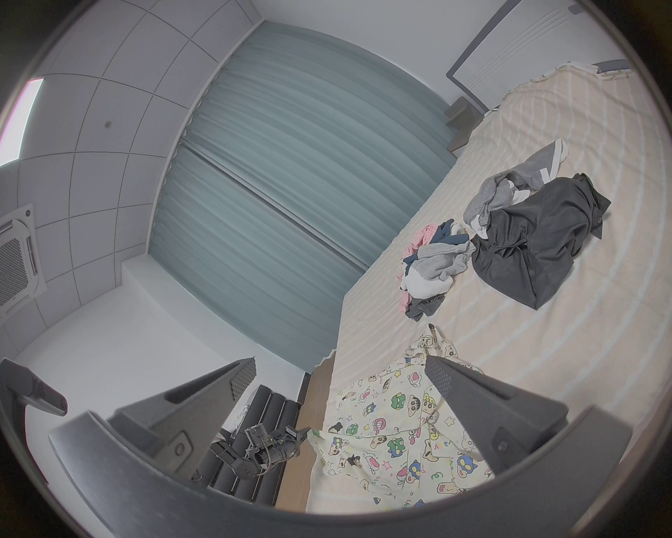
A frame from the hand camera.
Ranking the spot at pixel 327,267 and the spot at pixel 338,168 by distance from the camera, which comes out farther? The spot at pixel 327,267
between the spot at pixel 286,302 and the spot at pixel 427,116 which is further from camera The spot at pixel 286,302
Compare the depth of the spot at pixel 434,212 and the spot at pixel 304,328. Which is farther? The spot at pixel 304,328
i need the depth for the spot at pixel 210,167 148 cm
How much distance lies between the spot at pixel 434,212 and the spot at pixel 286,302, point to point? 163 cm
